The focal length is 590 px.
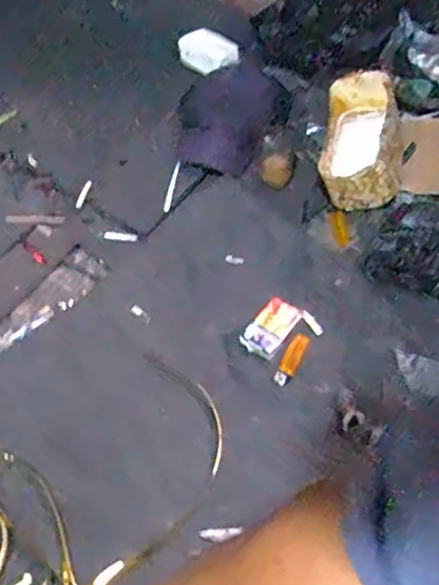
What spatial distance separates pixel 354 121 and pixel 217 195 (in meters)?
0.25

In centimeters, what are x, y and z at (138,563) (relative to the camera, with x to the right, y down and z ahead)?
(-9.6, 31.9, 69.7)

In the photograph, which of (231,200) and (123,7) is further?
(123,7)

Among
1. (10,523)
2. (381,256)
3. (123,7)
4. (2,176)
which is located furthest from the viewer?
(123,7)

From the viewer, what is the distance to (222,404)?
32.27 inches

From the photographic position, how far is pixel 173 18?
3.967ft

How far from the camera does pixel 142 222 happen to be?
3.220 ft

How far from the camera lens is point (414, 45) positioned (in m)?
0.98

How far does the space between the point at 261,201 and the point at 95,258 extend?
0.929 ft

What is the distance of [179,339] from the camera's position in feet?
2.82

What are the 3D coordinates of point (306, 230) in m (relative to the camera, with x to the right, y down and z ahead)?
(0.137, -0.100, 0.946)

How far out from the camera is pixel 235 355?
2.783ft

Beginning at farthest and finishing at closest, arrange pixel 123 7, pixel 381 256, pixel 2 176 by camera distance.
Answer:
pixel 123 7 > pixel 2 176 > pixel 381 256

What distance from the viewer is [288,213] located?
0.95 metres

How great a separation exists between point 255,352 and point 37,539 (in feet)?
1.21

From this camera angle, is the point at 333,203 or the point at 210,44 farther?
the point at 210,44

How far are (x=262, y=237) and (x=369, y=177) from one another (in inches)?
7.56

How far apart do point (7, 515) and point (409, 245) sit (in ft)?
2.17

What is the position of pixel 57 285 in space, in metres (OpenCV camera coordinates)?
(-0.256, -0.012, 0.926)

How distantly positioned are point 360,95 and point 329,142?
0.288 ft

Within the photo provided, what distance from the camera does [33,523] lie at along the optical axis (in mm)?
701

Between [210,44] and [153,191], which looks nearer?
[153,191]

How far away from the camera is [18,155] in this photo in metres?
1.03
